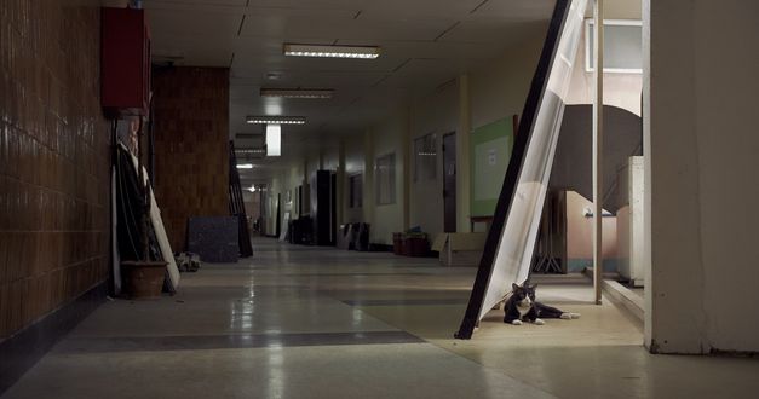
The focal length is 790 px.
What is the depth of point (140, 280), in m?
6.020
